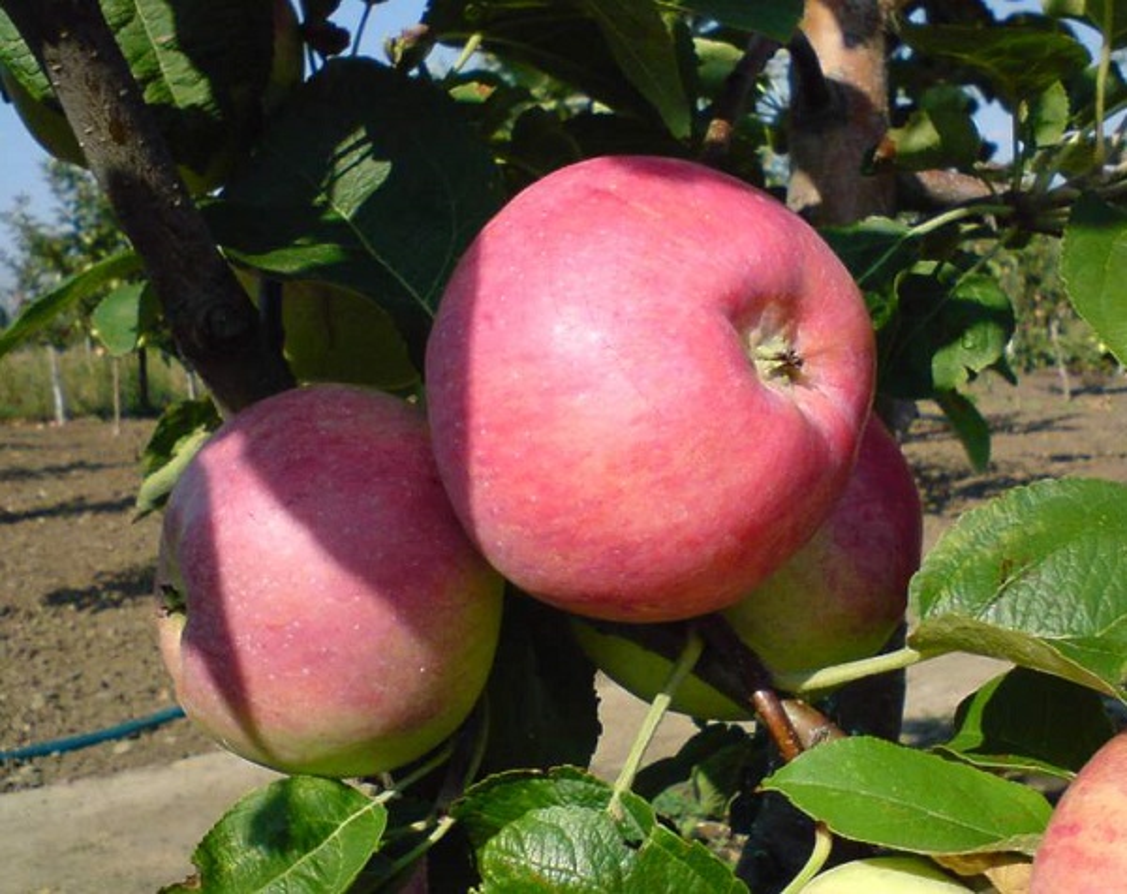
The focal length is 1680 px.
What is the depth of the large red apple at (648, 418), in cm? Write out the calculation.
Opposite edges: (642, 155), (642, 623)
True size ≈ 7.6 cm
Size in the image = 623 - 155 = 468 px
Depth = focal length * true size / size in the image = 1680 * 7.6 / 468 = 27.3 cm
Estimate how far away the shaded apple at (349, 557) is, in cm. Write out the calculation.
Opposite edges: (330, 384), (330, 776)
True size ≈ 6.9 cm
Size in the image = 776 - 384 = 392 px
Depth = focal length * true size / size in the image = 1680 * 6.9 / 392 = 29.6 cm
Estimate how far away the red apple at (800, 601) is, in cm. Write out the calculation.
Opposite edges: (614, 682), (915, 480)
True size ≈ 7.1 cm
Size in the image = sqrt((915 - 614)^2 + (682 - 480)^2) = 362 px
Depth = focal length * true size / size in the image = 1680 * 7.1 / 362 = 33.0 cm
